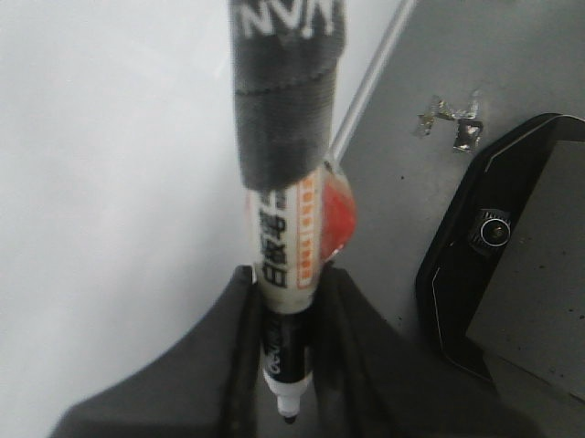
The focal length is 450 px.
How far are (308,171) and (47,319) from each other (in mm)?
219

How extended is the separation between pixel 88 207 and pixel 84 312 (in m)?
0.06

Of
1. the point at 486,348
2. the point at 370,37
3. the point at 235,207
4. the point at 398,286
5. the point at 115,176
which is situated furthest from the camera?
the point at 398,286

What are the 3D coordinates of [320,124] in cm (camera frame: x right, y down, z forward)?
(0.5, -1.4, 8.2)

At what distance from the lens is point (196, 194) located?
28.3 centimetres

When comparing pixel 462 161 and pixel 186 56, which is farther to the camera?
pixel 462 161

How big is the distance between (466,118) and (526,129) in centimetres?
14.8

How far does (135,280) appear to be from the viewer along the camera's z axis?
10.73 inches

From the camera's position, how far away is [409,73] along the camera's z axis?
1.09 m

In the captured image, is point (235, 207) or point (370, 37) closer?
point (235, 207)

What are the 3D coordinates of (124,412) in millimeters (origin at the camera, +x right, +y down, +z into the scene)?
(-21, 27, 57)

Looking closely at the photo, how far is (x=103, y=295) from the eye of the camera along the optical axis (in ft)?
0.86

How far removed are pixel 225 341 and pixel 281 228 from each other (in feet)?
0.08

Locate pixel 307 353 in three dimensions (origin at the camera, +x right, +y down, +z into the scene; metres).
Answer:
(0.004, 0.039, 0.114)

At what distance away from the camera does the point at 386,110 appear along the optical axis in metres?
1.09

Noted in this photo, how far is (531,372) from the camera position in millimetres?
611

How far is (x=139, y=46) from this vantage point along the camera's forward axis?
226mm

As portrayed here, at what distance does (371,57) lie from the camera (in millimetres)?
358

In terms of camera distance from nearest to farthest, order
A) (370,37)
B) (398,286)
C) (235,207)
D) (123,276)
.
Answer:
(123,276), (235,207), (370,37), (398,286)

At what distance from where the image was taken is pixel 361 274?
1048mm

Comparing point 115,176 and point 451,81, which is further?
point 451,81

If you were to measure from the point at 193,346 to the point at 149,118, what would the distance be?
0.614ft

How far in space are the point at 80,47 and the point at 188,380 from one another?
0.19m
